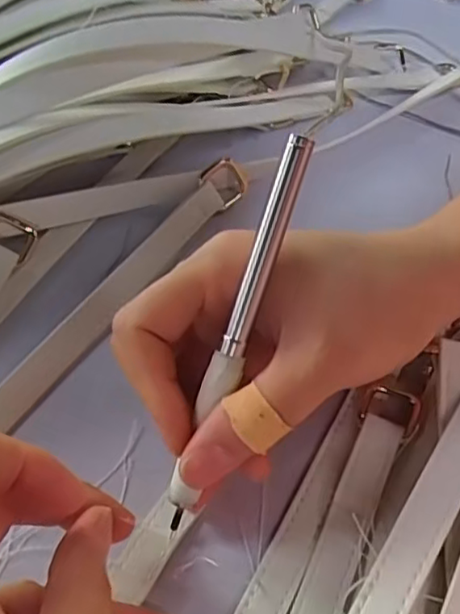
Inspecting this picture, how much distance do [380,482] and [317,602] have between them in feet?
0.15

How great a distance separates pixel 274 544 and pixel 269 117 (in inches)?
8.74

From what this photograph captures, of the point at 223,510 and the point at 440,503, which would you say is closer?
the point at 440,503

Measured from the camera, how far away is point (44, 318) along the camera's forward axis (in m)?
0.28

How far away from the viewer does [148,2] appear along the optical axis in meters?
0.35

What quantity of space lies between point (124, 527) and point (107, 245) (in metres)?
0.15

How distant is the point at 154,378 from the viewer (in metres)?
0.20

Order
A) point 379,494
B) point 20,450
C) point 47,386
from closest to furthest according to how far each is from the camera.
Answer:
point 20,450, point 379,494, point 47,386

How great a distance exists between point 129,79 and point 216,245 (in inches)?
5.20

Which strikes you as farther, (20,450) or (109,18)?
(109,18)

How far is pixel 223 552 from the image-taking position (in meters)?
0.22

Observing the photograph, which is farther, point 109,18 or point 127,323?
point 109,18

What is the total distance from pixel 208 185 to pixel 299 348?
5.53 inches

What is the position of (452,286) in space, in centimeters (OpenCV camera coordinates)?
(7.8, -0.7, 22.1)

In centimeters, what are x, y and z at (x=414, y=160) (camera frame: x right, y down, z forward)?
(10.3, -8.2, 35.0)

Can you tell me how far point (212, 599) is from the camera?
212mm

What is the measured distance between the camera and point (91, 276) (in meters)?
0.30

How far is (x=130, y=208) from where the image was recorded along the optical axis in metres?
0.31

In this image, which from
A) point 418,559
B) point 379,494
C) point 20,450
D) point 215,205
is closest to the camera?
point 20,450

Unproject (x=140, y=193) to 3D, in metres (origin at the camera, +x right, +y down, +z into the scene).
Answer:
(-0.045, -0.056, 0.306)

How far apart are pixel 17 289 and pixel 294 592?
17.1cm

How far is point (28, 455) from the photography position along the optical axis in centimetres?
17.2

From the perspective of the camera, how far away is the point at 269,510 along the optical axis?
0.754 ft
